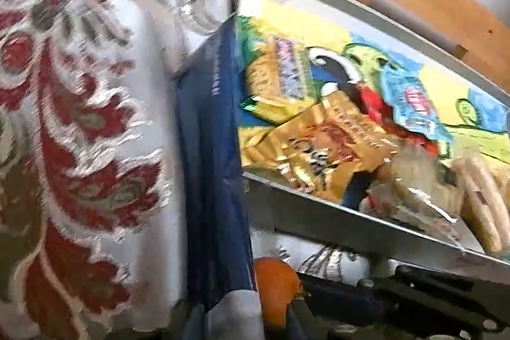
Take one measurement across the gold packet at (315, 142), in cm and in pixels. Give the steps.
Real size ≈ 5.1 cm
Edges: (293, 118), (350, 180)
Size in the image = √((350 − 293)² + (180 − 118)²) = 84 px
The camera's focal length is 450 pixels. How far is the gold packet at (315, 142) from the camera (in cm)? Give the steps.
Depth = focal length × real size ÷ size in the image = 450 × 5.1 ÷ 84 = 27.3 cm
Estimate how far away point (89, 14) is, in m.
0.15
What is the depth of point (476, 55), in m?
0.45
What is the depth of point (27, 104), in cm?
12.8
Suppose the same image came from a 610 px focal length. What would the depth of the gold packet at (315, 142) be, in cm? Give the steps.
Depth = focal length × real size ÷ size in the image = 610 × 5.1 ÷ 84 = 37.0 cm
